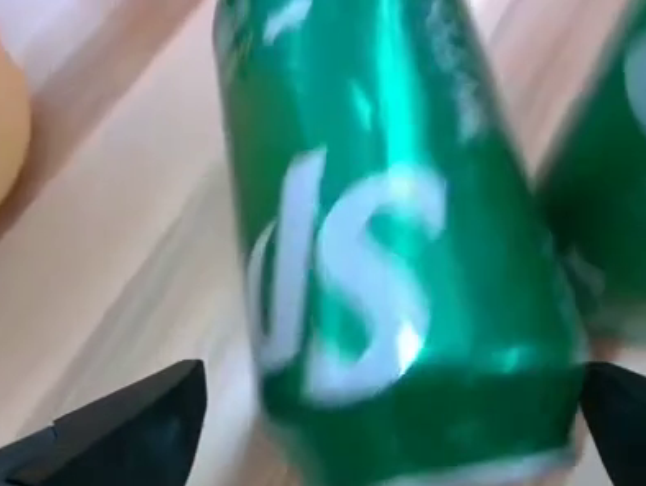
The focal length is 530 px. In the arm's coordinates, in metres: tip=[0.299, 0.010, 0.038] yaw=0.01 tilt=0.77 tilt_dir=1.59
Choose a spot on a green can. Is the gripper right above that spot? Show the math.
Green can: at (417, 337)
Where the gripper would land: (393, 386)
Offset right in the image ≈ 0.002 m
Offset up in the image ≈ 0.000 m
Image right, in the arm's axes = (cos(yaw), sin(yaw)) = (cos(0.01), sin(0.01)) = (1.000, 0.010)
Image up, in the arm's axes = (-sin(yaw), cos(yaw)) = (-0.010, 1.000)
Move = offset right · image right + offset up · image up = 0.002 · (1.000, 0.010) + 0.000 · (-0.010, 1.000) = (0.002, 0.000) m
New position = tip + move = (0.299, 0.010) + (0.002, 0.000) = (0.301, 0.010) m
Length of the move = √(0.002² + 0.000²) = 0.002 m
Lined up (within 0.02 m)? 0.002 < 0.02, so yes
